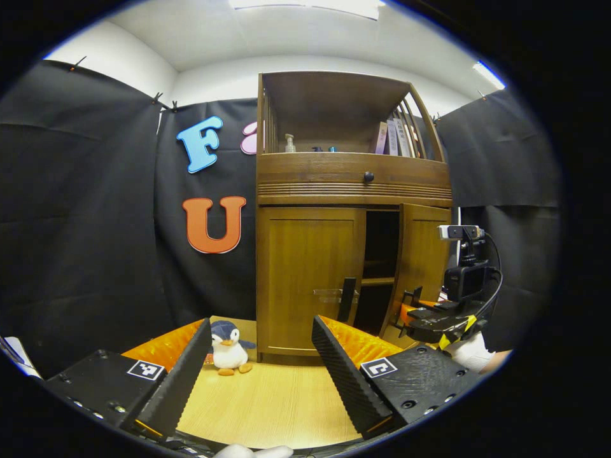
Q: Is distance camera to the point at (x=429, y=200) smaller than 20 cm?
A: no
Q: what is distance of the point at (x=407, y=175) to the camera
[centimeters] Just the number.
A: 46.7
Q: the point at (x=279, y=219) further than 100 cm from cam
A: no
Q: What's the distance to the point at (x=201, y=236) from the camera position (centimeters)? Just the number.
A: 83.1
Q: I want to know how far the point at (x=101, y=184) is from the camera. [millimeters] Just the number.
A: 426
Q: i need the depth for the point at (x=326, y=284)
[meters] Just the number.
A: 0.487
